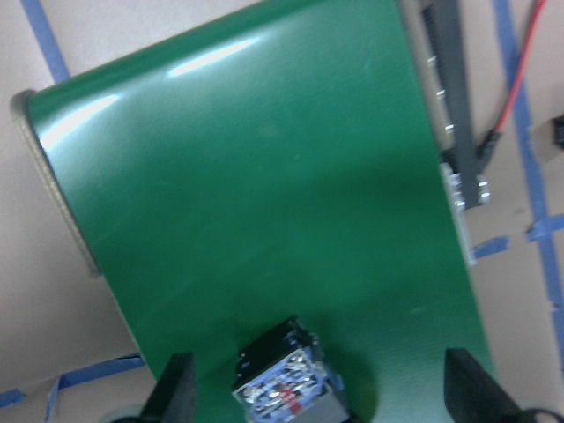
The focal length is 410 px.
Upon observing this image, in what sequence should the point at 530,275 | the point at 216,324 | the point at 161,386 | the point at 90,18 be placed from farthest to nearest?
the point at 530,275
the point at 90,18
the point at 216,324
the point at 161,386

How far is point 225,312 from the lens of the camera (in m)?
0.178

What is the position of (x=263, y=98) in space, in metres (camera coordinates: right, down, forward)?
(-0.008, -0.045, 0.159)

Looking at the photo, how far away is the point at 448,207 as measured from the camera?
6.71 inches

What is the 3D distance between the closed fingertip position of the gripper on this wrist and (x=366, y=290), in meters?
0.037

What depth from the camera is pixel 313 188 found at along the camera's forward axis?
6.59 inches

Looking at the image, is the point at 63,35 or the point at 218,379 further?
the point at 63,35

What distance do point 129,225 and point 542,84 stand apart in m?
0.233

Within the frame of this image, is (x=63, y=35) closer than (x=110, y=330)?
Yes

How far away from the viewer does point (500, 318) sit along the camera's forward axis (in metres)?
0.263

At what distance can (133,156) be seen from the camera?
6.41 inches

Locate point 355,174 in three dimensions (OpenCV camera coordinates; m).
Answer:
(0.029, -0.016, 0.166)

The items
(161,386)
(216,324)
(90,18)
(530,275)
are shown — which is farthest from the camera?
(530,275)

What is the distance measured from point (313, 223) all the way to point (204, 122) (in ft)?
0.197

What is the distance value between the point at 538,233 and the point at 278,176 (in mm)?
182

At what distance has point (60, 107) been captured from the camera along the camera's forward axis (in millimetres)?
159

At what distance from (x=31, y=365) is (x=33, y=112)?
0.615 feet

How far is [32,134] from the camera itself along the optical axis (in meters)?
0.161

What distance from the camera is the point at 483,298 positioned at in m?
0.259

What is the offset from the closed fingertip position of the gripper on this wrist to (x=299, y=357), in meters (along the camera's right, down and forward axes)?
(-0.007, 0.000, 0.003)

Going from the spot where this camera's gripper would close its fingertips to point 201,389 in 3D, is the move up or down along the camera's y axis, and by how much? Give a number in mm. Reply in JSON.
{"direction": "down", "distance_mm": 23}

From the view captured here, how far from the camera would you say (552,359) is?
0.887 ft

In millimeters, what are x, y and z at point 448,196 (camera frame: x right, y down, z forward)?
(68, -7, 170)

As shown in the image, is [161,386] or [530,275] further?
[530,275]

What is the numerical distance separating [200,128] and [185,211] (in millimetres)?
35

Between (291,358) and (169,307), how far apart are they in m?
0.057

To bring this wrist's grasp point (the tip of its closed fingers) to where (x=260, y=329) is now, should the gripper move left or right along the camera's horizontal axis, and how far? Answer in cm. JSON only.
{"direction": "left", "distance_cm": 2.3}
